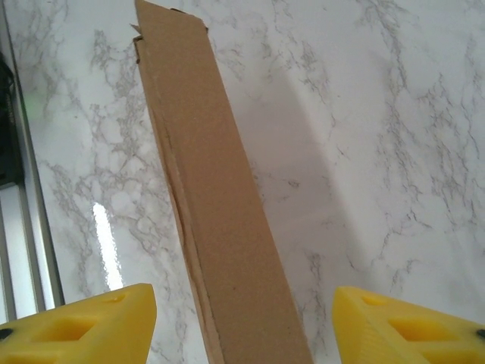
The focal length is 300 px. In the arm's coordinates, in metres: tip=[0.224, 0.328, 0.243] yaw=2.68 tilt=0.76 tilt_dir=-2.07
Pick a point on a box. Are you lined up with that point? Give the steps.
Box: at (220, 205)
Going straight down, the gripper lands at: (241, 294)
Gap right in the picture ≈ -0.011 m
Gap up in the picture ≈ 0.045 m
Picture right, in the arm's axes = (cos(yaw), sin(yaw)) = (cos(2.68), sin(2.68)) = (-0.895, 0.445)
Picture up, in the arm's axes = (-sin(yaw), cos(yaw)) = (-0.445, -0.895)
Move = gap right · picture right + gap up · picture up = -0.011 · (-0.895, 0.445) + 0.045 · (-0.445, -0.895) = (-0.010, -0.045) m
Target = tip + move = (0.224, 0.328) + (-0.010, -0.045) = (0.214, 0.283) m
Distance to move = √((-0.010)² + (-0.045)²) = 0.046 m
Lined up (within 0.02 m)? 0.046 ≥ 0.02, so no
